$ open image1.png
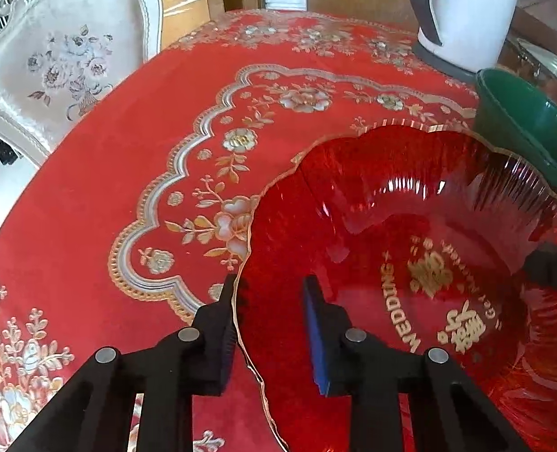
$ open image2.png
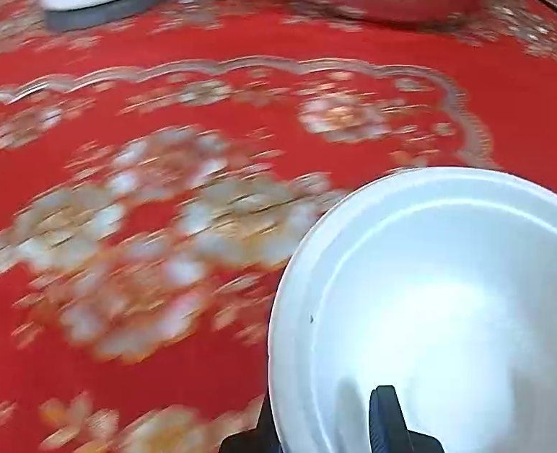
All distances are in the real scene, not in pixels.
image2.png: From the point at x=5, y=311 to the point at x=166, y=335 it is 79 mm.
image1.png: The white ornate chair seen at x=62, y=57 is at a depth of 366 mm.
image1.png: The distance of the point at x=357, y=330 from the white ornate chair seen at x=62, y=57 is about 674 mm.
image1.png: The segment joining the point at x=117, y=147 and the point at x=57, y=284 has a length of 133 mm.
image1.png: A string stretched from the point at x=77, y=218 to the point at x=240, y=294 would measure 165 mm.
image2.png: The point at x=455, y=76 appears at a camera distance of 283 mm.
